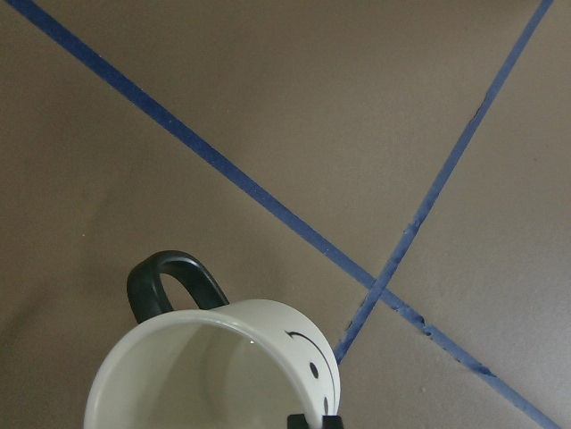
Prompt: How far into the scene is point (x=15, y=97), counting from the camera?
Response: Roughly 22.9 cm from the viewpoint.

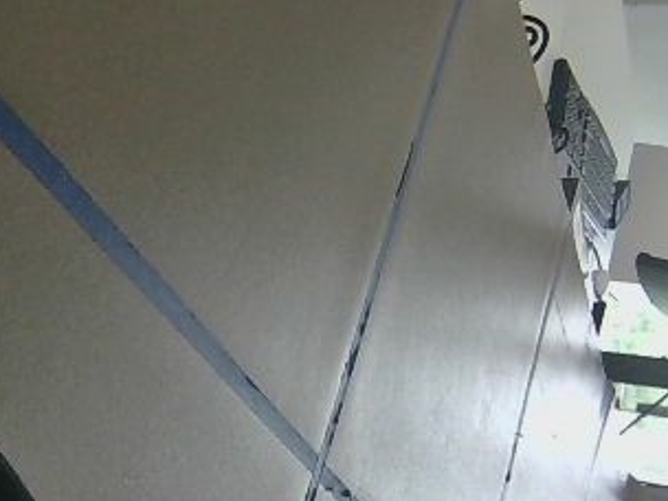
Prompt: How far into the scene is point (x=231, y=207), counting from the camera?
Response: Roughly 41.7 cm from the viewpoint.

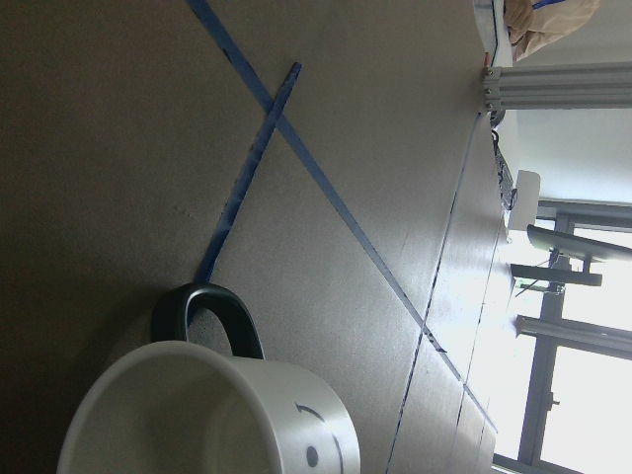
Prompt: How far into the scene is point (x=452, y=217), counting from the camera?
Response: Roughly 64.0 cm from the viewpoint.

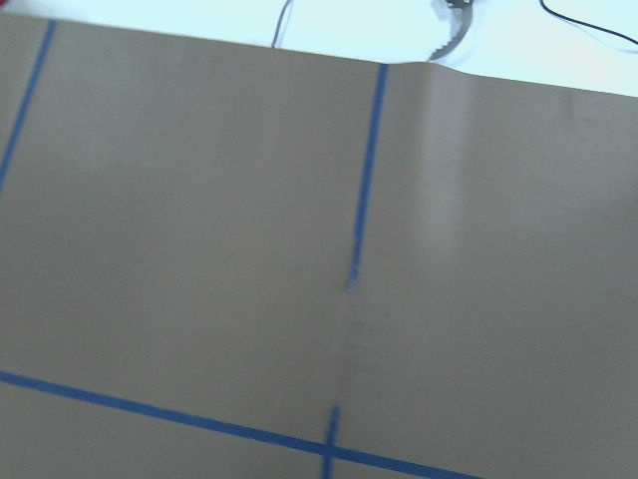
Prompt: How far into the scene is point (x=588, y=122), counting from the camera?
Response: Roughly 47.4 cm from the viewpoint.

